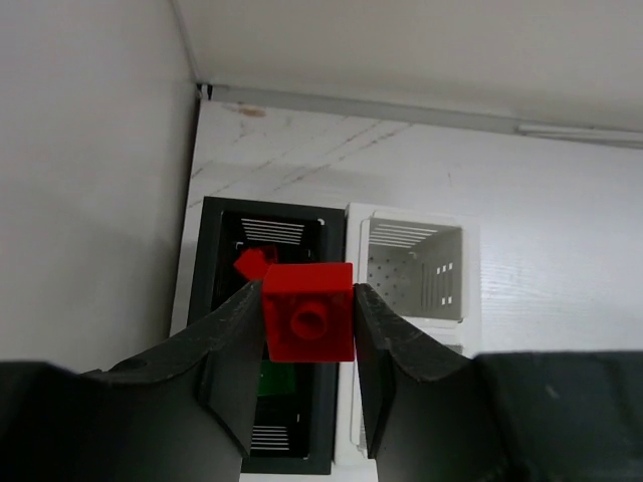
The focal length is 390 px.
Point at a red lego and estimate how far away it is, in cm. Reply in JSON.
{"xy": [306, 296], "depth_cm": 13.4}
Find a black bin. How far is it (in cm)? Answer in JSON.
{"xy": [293, 447], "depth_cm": 28.4}
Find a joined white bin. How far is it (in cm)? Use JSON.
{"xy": [418, 258], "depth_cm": 40.1}
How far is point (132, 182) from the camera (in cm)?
30.0
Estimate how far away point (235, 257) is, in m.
0.335
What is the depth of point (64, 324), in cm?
21.8
